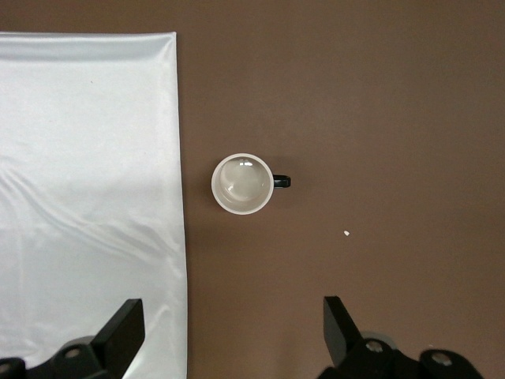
In the gripper's forward direction, the gap from the tips to the cup at 245,181 measures 39.3 centimetres.
For the jaws to point directly at the cup at 245,181, the camera frame direction is up.
